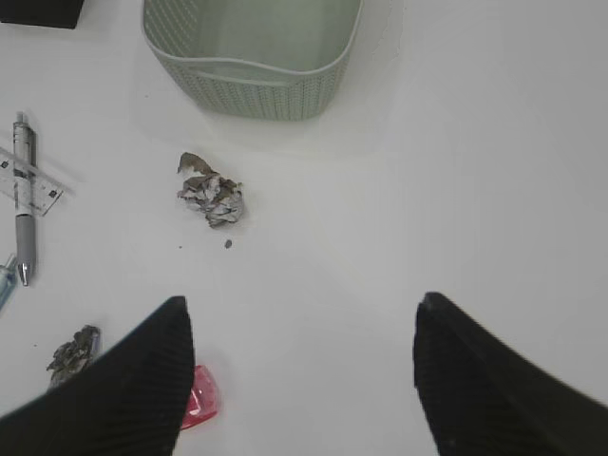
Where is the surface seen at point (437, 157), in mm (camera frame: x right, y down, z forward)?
(109, -44, 389)

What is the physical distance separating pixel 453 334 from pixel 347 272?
26.7cm

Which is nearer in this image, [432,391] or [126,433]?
[126,433]

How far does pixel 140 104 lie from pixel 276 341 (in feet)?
0.768

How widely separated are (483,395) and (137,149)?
36.7 centimetres

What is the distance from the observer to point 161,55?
1.027 ft

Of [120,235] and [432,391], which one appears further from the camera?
[120,235]

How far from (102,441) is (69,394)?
12mm

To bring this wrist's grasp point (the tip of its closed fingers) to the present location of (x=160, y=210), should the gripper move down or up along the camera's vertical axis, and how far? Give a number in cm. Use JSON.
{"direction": "up", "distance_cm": 2.5}

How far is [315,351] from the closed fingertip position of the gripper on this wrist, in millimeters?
235

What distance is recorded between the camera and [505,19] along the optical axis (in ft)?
1.407

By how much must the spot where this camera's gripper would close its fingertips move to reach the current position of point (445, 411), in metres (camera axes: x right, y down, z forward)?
(0.030, 0.017, -0.022)

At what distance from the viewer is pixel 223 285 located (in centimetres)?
35.8

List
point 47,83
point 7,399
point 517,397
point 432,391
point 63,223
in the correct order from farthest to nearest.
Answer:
point 47,83
point 63,223
point 7,399
point 432,391
point 517,397

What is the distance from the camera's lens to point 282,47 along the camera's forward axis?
42.1 cm

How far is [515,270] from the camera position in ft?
1.178

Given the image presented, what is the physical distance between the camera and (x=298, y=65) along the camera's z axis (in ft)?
1.364

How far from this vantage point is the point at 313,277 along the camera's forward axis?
1.178ft

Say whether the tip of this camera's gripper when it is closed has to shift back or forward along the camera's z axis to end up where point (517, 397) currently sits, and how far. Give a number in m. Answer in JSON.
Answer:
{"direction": "back", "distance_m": 0.048}

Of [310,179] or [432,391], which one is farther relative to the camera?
[310,179]

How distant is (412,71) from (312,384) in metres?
0.275

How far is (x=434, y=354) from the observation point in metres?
0.104

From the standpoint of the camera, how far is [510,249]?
0.364 metres

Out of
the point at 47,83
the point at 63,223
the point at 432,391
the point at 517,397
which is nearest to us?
the point at 517,397

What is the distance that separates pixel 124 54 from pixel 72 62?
0.152 feet

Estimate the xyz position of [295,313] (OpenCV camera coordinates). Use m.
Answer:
(-0.008, 0.078, 0.351)

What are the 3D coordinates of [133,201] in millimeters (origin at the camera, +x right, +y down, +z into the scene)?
(-140, -6, 380)
